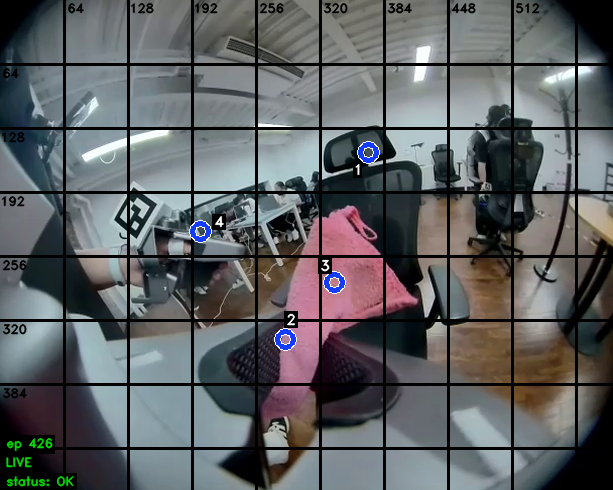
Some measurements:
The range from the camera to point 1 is 0.560 meters.
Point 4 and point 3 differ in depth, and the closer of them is point 3.
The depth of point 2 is 0.082 meters.
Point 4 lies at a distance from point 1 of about 3.457 meters.
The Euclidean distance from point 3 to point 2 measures 0.045 meters.
